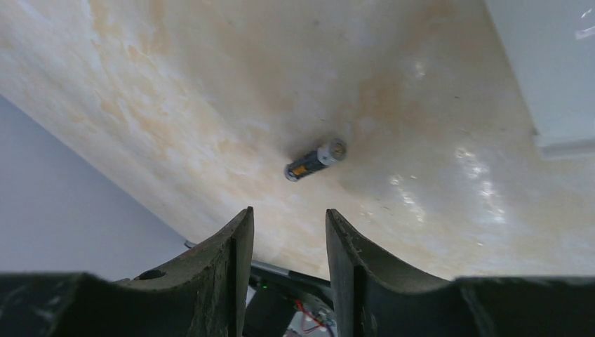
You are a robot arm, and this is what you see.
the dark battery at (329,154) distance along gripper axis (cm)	0.7
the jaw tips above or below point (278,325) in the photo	above
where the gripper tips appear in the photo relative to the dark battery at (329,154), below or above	below
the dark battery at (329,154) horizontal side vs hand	right
